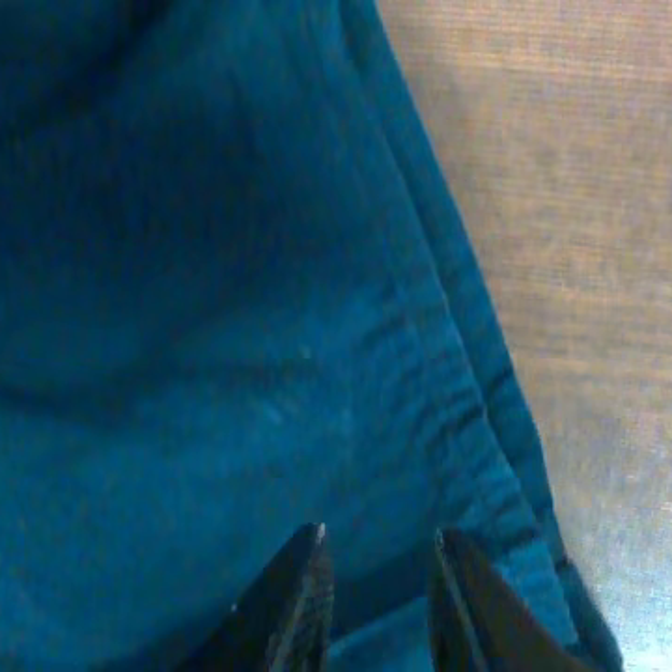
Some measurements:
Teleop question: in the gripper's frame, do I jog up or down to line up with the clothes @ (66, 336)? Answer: Shift down.
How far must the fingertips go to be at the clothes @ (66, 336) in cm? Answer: 17.0 cm from the fingertips.
